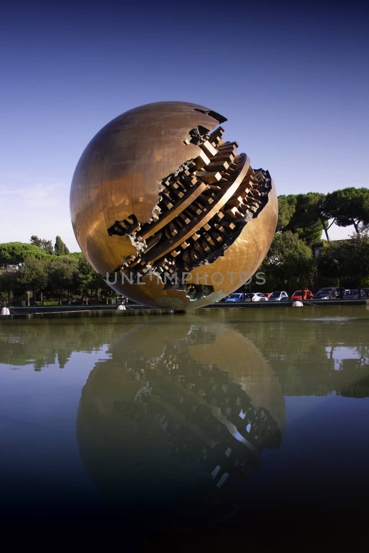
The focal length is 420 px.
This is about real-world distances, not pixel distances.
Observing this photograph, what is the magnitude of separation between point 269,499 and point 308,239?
52.8m

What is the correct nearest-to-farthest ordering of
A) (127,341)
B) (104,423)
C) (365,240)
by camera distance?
(104,423)
(127,341)
(365,240)

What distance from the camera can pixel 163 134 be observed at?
30.0 feet

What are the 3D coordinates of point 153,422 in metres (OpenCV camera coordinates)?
(-0.22, 1.04, 2.96)

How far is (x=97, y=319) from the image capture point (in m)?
14.8

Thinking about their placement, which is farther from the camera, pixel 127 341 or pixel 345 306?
pixel 345 306

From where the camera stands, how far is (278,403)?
3.33 m

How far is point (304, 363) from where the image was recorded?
5.01 metres

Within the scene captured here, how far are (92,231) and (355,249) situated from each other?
29.5 metres

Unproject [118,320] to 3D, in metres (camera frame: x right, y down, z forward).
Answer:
(-2.18, 1.43, 13.61)

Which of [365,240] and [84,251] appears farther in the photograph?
[365,240]

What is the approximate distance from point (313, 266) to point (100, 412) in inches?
1438

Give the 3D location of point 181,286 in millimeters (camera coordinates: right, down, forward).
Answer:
(-75, 239, 10047)

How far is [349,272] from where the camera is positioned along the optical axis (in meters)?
35.8

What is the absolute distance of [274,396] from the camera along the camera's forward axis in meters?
3.52

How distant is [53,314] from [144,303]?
1068cm

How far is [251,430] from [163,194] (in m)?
6.98

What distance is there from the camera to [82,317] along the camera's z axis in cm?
1658

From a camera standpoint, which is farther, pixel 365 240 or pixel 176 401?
pixel 365 240

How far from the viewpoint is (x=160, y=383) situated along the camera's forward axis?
404 centimetres

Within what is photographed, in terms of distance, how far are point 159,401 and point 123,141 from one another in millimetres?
7201

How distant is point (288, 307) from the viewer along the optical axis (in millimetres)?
21969

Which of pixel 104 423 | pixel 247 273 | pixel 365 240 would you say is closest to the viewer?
pixel 104 423
